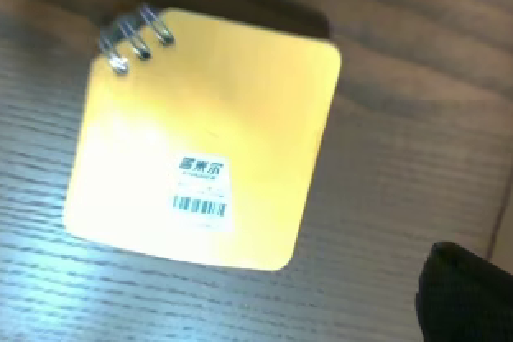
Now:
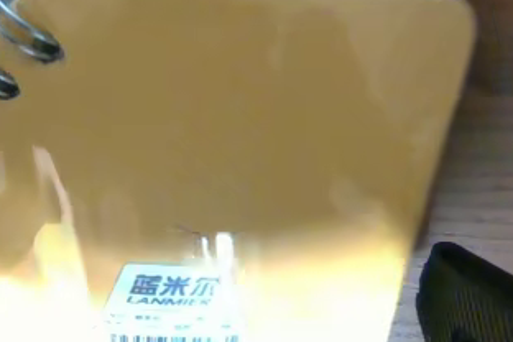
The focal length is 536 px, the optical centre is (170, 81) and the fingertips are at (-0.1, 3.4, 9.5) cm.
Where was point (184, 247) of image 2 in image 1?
[209, 146]
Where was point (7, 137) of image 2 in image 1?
[141, 79]
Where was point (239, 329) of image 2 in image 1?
[227, 199]
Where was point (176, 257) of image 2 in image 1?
[204, 150]
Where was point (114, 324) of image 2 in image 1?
[169, 188]
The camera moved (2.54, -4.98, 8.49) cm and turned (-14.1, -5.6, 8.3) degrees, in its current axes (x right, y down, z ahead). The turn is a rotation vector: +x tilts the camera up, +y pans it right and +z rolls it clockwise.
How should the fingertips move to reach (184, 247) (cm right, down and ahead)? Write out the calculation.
Same point in image 1: (209, 146)
Lens distortion: small
Corrected for the turn = (209, 146) rotated by (14.1, 5.6, -8.3) degrees = (262, 3)
Parallax in y = 3 - 247 = -244 px
Pixels from centre = 3 - 81 = -78 px
Depth = (focal length · move down - pixels from centre · move ahead) / parallax = (536 · (-4.98) - (-78) · 8.49) / (-244) = (-2669.28 - (-662.22)) / (-244) = -2007.06 / (-244) = 8.2 cm
Right of the camera = (x - centre x) · depth / focal length = (184 - 170) · 8.2 / 536 = 0.2 cm
Down from the camera = (y - centre y) · depth / focal length = (247 - 81) · 8.2 / 536 = 2.5 cm
From the fingertips = (right, down, depth) - fingertips = (0.2, 2.5, 8.2) - (-0.1, 3.4, 9.5) = (0.3, -0.9, -1.3) cm
Between the fingers? maybe
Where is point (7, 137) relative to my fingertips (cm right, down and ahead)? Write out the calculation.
Same point in image 1: (141, 79)
Lens distortion: small
Corrected for the turn = (141, 79) rotated by (14.1, 5.6, -8.3) degrees = (184, -55)
Parallax in y = -55 - 137 = -192 px
Pixels from centre = -55 - 81 = -136 px
Depth = (focal length · move down - pixels from centre · move ahead) / parallax = (536 · (-4.98) - (-136) · 8.49) / (-192) = (-2669.28 - (-1154.64)) / (-192) = -1514.64 / (-192) = 7.9 cm
Right of the camera = (x - centre x) · depth / focal length = (7 - 170) · 7.9 / 536 = -2.4 cm
Down from the camera = (y - centre y) · depth / focal length = (137 - 81) · 7.9 / 536 = 0.8 cm
From the fingertips = (right, down, depth) - fingertips = (-2.4, 0.8, 7.9) - (-0.1, 3.4, 9.5) = (-2.3, -2.6, -1.6) cm
Between the fingers? no
